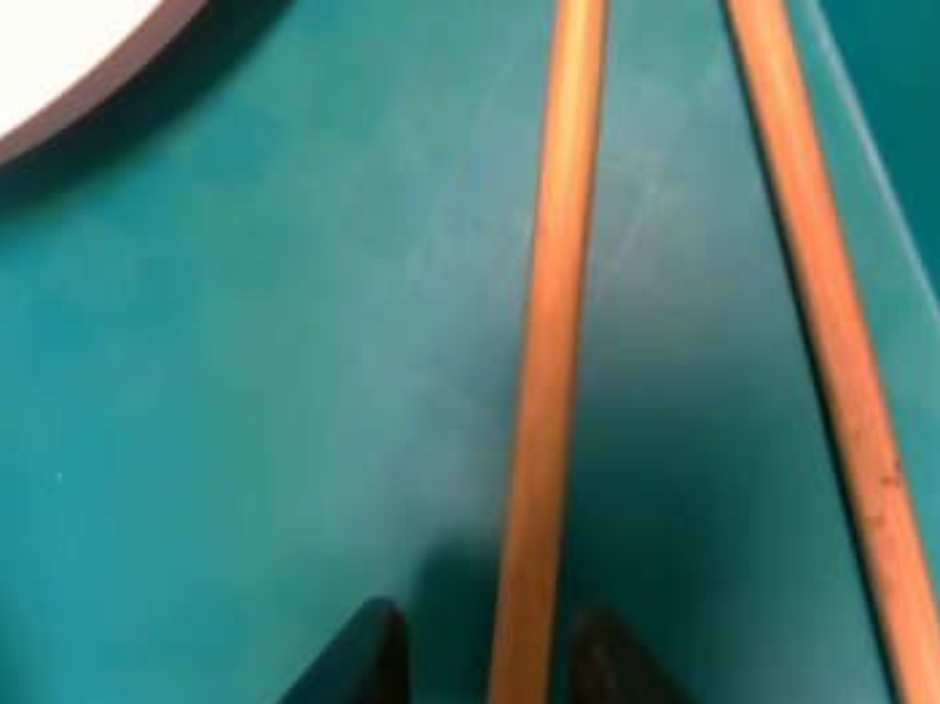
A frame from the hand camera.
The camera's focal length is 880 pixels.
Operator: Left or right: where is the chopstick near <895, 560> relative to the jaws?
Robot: right
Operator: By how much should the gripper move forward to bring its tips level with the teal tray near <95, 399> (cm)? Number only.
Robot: 4.0
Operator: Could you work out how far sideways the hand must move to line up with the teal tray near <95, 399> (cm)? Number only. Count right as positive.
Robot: -5.7
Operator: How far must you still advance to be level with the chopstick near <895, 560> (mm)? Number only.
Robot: 17
